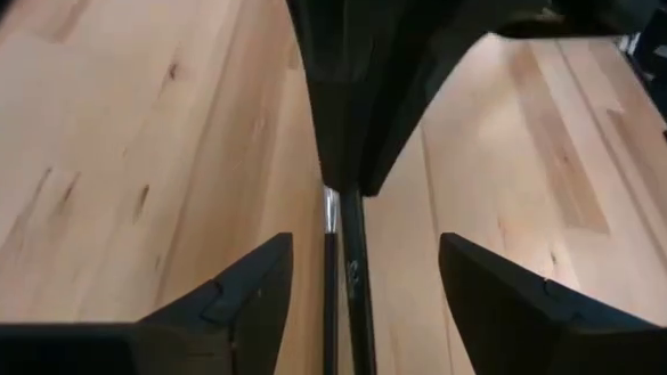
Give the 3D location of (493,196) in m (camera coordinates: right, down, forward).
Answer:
(0.096, 0.005, 0.220)

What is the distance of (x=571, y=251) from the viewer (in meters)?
0.22

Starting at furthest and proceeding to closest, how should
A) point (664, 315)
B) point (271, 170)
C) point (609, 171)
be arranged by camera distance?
point (609, 171) → point (664, 315) → point (271, 170)

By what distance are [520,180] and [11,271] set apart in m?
0.26

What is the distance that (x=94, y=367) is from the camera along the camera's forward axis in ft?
0.12

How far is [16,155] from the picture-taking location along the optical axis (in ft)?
0.48

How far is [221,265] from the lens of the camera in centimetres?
15.0

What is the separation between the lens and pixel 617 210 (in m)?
0.25

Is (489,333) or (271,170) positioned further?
(271,170)

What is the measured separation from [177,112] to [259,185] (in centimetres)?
5.6

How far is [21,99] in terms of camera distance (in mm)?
160

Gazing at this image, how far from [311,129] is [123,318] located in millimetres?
125

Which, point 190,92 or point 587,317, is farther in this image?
point 190,92

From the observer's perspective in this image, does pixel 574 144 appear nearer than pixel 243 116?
No

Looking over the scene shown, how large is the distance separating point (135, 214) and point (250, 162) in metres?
0.06

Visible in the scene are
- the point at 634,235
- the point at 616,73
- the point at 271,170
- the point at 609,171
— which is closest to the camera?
the point at 271,170

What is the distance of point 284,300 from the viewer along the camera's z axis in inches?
3.68

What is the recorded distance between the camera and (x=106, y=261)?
137mm

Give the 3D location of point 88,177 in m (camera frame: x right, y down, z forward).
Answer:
(-0.101, -0.004, 0.152)

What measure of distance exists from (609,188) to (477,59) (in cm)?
13.9

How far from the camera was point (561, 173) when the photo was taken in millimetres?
255

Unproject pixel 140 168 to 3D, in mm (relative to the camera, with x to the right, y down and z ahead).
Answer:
(-84, -8, 161)

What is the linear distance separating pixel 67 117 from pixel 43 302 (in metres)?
0.08
